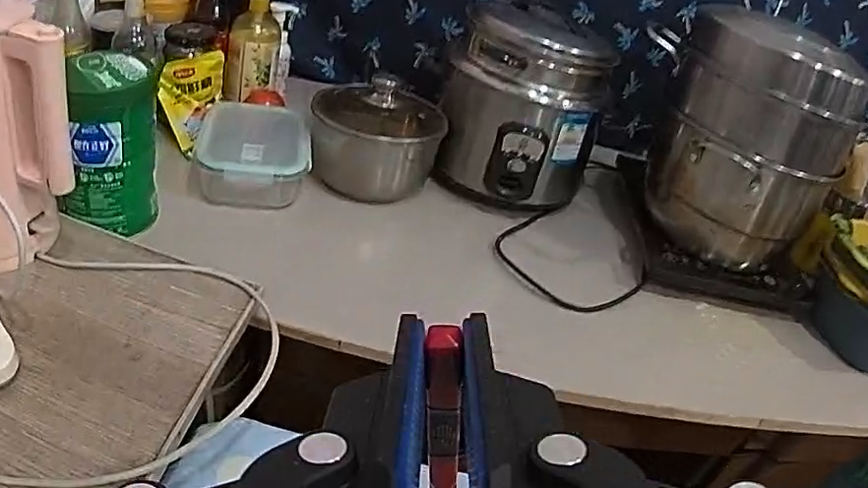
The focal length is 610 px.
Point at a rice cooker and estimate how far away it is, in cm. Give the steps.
Position in the image: (525, 116)
Opposite edges: (446, 85), (597, 130)
Size in pixels = √((597 - 446)² + (130 - 85)²) = 158 px
Real size ≈ 22.2 cm
Distance from the camera = focal length · real size / size in pixels = 610 · 22.2 / 158 = 85.7 cm
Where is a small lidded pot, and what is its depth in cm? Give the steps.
Position in the image: (376, 136)
Opposite edges: (312, 141), (441, 141)
Size in pixels = 441 - 312 = 129 px
Real size ≈ 17.2 cm
Distance from the camera = focal length · real size / size in pixels = 610 · 17.2 / 129 = 81.3 cm
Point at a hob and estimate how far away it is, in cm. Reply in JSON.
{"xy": [723, 281], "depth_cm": 75.2}
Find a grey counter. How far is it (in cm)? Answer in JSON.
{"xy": [401, 283], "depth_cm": 67.7}
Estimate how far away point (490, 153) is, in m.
0.817
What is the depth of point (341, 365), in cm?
61.0
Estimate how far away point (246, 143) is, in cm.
74.9
